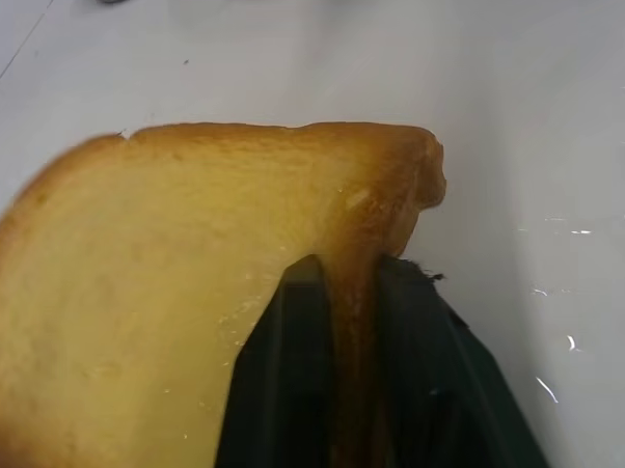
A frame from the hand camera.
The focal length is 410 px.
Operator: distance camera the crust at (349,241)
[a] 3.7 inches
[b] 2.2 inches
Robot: [a]
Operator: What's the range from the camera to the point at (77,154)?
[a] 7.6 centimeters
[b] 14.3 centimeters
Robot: [b]
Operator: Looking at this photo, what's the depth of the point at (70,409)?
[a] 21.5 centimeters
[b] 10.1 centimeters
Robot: [b]
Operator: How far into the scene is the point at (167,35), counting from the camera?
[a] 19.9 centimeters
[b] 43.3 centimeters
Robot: [a]
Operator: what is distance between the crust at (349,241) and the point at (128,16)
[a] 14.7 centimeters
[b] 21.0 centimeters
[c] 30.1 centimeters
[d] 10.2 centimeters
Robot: [b]
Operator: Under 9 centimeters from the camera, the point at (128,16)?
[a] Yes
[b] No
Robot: [b]
